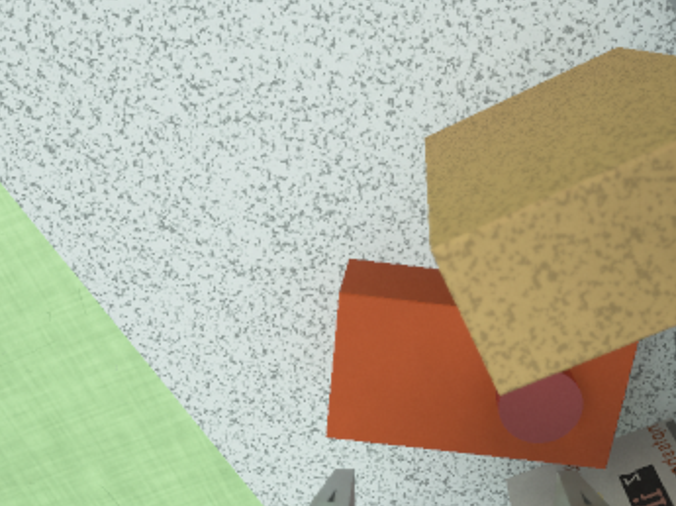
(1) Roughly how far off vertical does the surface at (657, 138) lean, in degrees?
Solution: 1°.
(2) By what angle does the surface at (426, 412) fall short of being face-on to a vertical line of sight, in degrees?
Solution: 0°.
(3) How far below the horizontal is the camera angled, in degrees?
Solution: 71°.
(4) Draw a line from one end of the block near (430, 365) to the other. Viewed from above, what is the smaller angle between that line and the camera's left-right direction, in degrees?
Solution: 5°.
